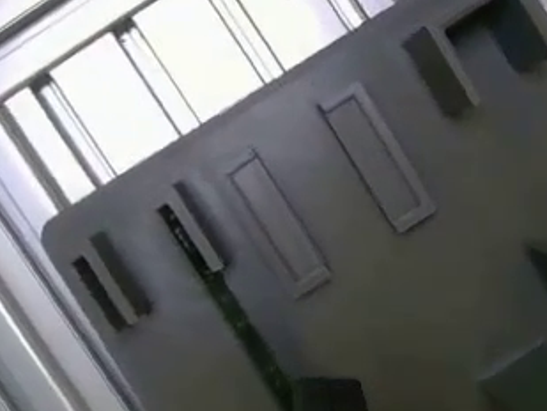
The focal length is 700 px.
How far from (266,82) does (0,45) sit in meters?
0.11

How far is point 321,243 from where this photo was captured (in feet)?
0.89

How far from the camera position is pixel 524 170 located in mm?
272

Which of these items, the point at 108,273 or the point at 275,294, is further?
the point at 275,294

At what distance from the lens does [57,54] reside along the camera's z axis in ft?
0.91

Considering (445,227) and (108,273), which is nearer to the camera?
(108,273)

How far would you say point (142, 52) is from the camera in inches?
11.00

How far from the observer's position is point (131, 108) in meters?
0.28

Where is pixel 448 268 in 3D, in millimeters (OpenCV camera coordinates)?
(68, 24, 272)

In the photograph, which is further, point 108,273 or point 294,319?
point 294,319

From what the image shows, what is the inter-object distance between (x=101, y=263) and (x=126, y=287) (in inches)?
0.56

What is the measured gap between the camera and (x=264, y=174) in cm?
26.3

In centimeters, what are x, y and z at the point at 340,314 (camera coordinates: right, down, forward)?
(2.6, 4.2, 27.3)

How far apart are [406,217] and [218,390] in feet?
0.33

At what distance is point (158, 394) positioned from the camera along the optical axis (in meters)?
0.27

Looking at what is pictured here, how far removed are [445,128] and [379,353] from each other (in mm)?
91

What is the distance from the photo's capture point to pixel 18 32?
28.2 cm
